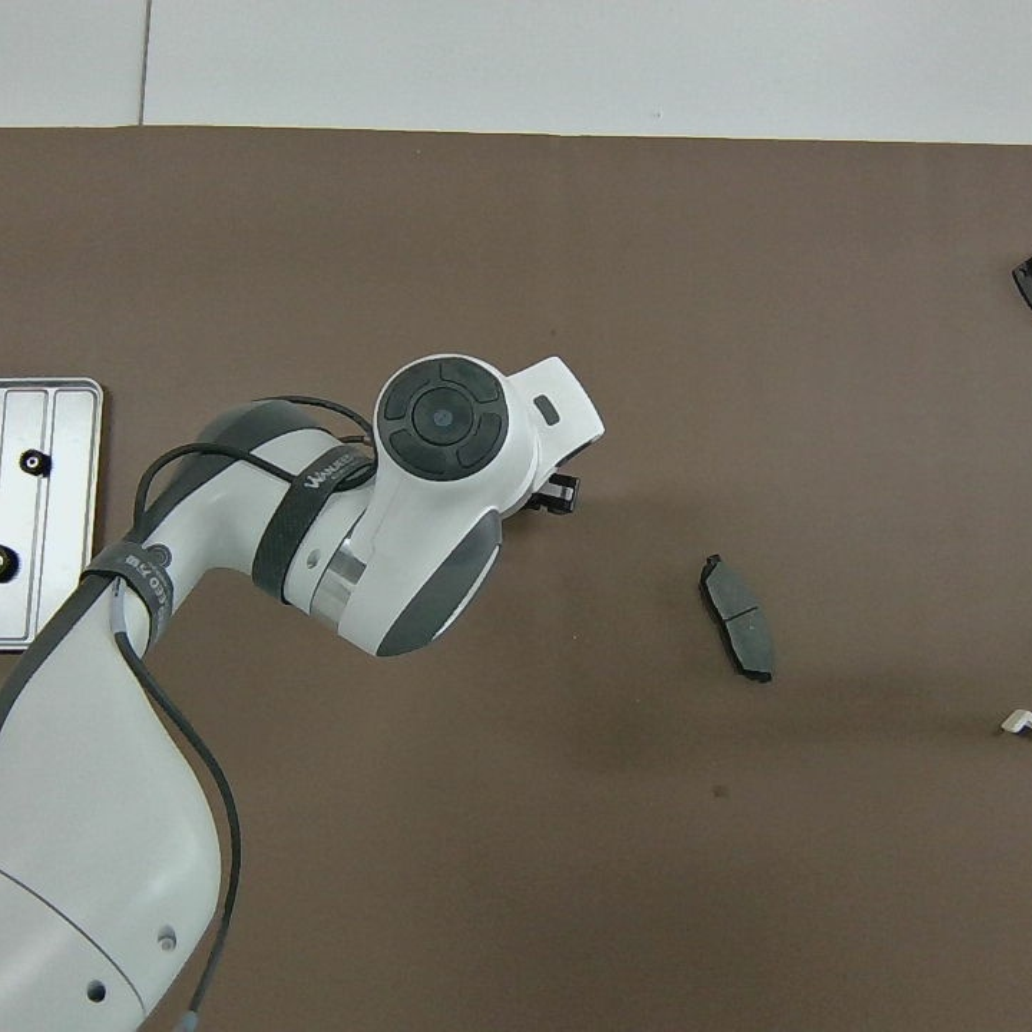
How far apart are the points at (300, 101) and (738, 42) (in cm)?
42.5
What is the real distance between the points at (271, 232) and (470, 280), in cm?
19.3
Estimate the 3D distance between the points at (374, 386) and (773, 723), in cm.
46.5
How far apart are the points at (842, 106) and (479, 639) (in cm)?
61.1
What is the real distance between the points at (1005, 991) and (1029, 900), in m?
0.077
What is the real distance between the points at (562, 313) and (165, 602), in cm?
50.0
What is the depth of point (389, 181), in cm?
92.5
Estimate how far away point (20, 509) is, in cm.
86.3
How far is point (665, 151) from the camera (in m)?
0.928
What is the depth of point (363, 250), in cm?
91.9
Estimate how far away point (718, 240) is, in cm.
92.3
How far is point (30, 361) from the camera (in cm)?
89.2
